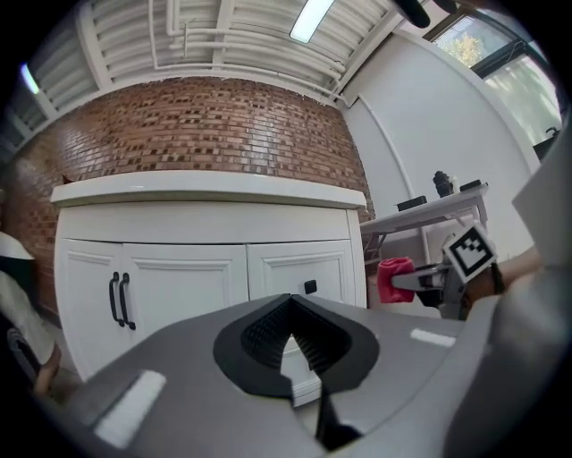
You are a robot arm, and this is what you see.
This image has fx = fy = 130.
Q1. Find the depth of the point seen at [386, 288].
A1. Roughly 8.6 in.

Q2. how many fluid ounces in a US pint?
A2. 16 fl oz

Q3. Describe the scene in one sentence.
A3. A wide-angle wrist or gripper camera view of a white cabinet against a brick wall, with a second gripper holding something red off to the right.

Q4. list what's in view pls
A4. Cabinet, brick wall, grippers, marker, side table, window, ceiling pipes, lights

Q5. The cabinet seen at [187, 268] vs the brick wall seen at [206, 124], which is nearer the lens?
A5. The cabinet.

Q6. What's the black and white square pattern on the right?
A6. It's a fiducial marker, the kind used for tracking.

